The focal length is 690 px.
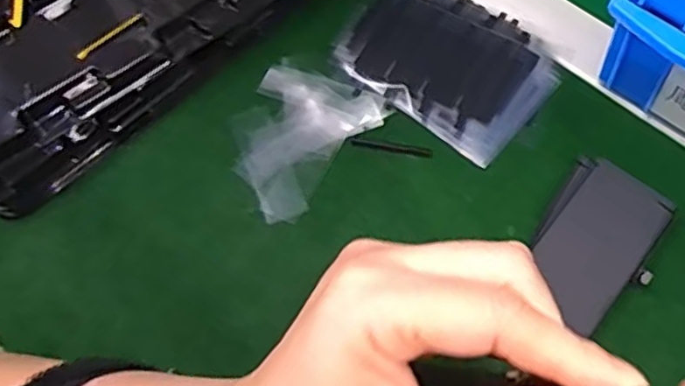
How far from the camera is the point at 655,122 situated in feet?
1.151

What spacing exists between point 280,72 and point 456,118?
0.098 metres

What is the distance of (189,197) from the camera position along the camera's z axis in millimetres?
349

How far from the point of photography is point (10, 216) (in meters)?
0.352

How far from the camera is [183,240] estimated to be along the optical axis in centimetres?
33.9

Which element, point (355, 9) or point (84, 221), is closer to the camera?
point (84, 221)

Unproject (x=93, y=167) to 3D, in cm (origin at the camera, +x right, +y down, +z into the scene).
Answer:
(-12.5, -1.3, 36.3)

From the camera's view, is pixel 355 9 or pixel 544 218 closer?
pixel 544 218

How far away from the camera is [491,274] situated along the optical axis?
0.639 ft

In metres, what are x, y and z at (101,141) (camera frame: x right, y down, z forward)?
(-0.120, -0.026, 0.361)

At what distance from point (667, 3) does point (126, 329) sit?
0.282 m

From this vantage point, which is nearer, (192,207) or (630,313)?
(630,313)

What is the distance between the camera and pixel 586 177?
330 mm

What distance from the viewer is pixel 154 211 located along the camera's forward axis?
348 millimetres

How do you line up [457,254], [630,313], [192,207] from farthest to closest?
1. [192,207]
2. [630,313]
3. [457,254]

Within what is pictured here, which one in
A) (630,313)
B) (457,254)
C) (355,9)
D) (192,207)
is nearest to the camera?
(457,254)

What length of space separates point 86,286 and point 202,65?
4.95 inches

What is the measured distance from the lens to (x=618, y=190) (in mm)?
323

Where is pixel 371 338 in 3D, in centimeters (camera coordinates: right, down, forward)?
(0.8, 3.8, 18.6)

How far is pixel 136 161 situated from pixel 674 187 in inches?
10.63

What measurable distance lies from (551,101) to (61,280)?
257 mm

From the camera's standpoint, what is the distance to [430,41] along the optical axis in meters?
0.374

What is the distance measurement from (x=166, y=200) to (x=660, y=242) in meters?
0.238
